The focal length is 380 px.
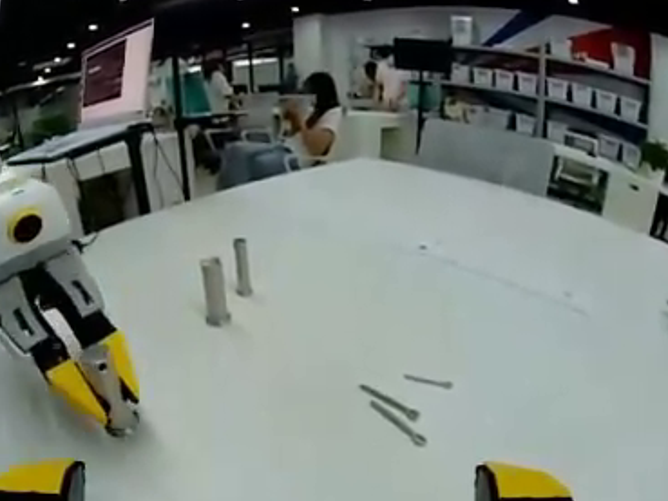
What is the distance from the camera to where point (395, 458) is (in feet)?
0.735

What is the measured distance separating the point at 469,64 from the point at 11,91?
6.493 m

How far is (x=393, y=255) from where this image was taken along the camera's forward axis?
523 millimetres

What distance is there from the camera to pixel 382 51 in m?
5.331

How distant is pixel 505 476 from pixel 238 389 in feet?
0.750

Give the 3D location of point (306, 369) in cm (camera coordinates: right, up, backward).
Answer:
(-2.1, -9.7, -30.3)

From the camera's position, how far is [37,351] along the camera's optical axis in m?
0.181

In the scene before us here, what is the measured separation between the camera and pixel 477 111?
16.112ft

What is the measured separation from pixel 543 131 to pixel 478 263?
15.859 ft

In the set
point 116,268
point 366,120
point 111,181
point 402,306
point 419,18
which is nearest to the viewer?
point 402,306

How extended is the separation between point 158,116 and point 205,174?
981mm

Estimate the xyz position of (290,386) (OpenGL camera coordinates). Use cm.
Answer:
(-3.2, -10.5, -28.4)

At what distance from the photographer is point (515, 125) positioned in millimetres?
4569

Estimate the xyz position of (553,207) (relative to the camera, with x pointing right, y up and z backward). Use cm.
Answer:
(56.6, 12.7, -86.7)

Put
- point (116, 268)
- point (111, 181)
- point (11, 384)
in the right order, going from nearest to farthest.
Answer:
point (11, 384) < point (116, 268) < point (111, 181)

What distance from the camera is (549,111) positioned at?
4.172m

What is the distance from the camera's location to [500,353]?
0.331 meters

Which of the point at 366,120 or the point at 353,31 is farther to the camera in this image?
the point at 353,31

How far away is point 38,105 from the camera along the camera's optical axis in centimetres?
402.6

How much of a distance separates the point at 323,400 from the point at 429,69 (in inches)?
157.68

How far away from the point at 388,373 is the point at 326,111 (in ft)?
7.223

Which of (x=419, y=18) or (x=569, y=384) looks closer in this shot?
(x=569, y=384)
